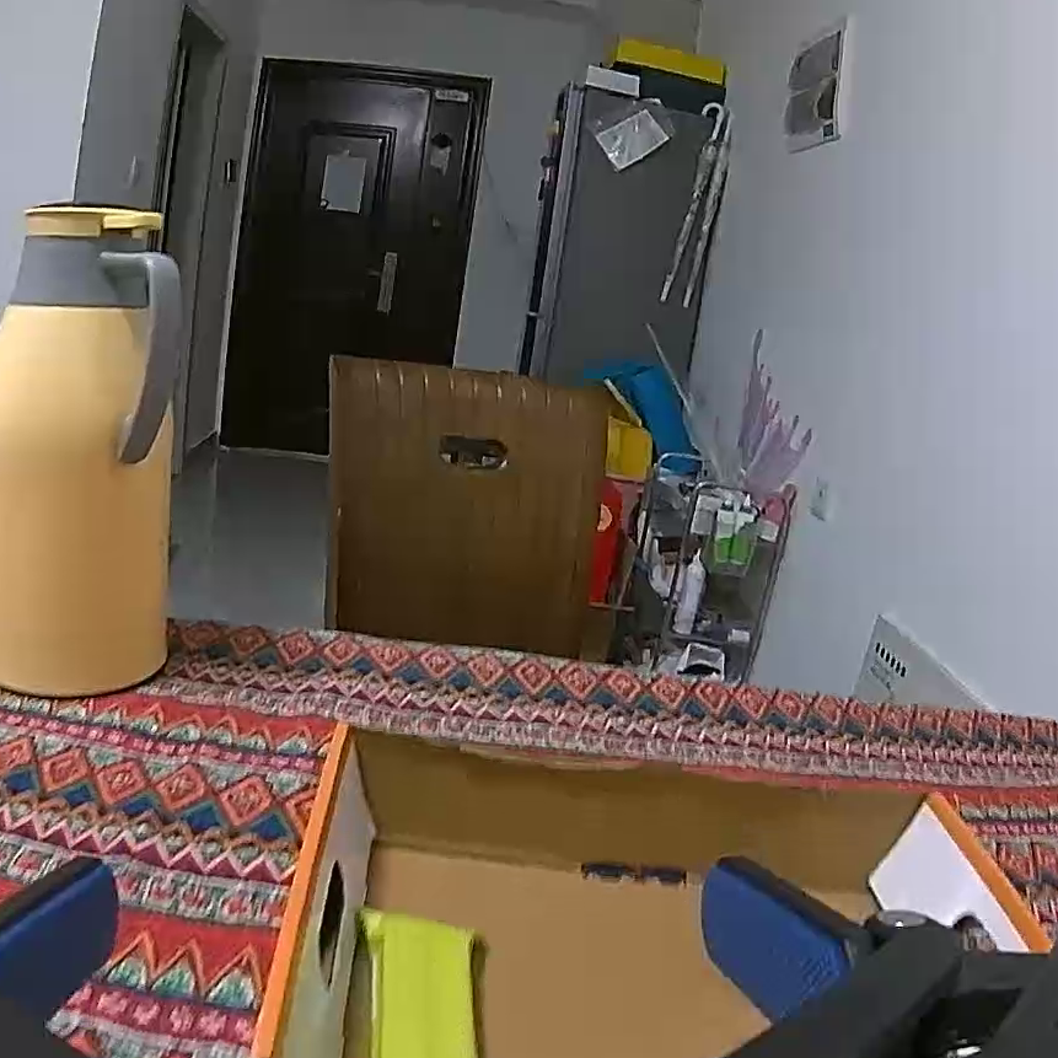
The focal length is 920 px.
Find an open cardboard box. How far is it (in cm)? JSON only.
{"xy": [624, 803], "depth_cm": 45.1}
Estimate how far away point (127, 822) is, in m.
0.450
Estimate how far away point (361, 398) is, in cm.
114.4
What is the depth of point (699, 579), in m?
2.099
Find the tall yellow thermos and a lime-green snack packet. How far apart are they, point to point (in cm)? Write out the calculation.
Tall yellow thermos: at (74, 458), depth ≈ 51.0 cm
Lime-green snack packet: at (424, 1005), depth ≈ 33.5 cm
Difference in the image plane ≈ 32.1 cm
Depth difference = 51.0 − 33.5 = 17.5 cm
Straight-line distance = √(difference in the image plane² + depth difference²) = √(32.1² + 17.5²) = 36.6 cm
